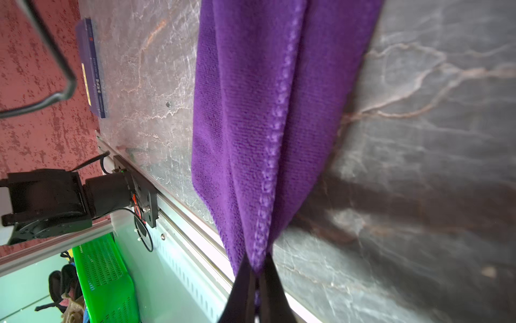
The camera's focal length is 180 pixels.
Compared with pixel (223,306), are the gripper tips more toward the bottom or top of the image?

top

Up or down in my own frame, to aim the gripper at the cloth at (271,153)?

up

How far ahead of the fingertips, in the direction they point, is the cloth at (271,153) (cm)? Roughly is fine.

2 cm

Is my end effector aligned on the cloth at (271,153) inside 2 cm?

no

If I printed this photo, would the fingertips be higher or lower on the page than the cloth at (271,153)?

lower

